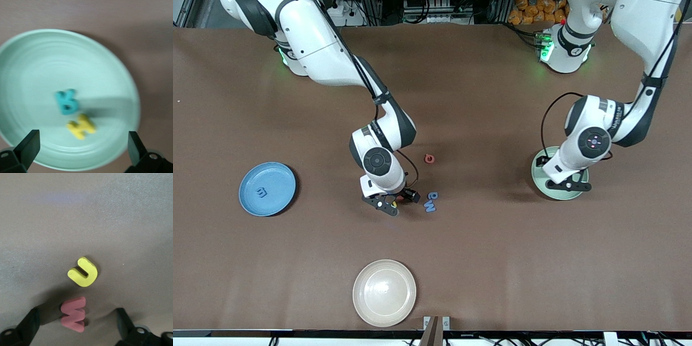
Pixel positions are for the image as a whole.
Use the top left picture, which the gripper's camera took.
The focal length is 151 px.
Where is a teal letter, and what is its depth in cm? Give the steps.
Pixel: (67, 101)
Endpoints: (64, 91), (70, 114)
Apparent size = √((70 - 64)² + (114 - 91)²) = 24 px
Physical size ≈ 3.3 cm
Depth = focal length · physical size / apparent size = 151 · 3.3 / 24 = 20.8 cm
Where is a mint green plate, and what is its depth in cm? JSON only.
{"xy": [7, 64], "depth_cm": 19.4}
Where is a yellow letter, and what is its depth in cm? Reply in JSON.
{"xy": [81, 126], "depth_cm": 21.1}
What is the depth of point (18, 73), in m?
0.20
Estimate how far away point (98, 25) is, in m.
0.17
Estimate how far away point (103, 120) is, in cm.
21.1
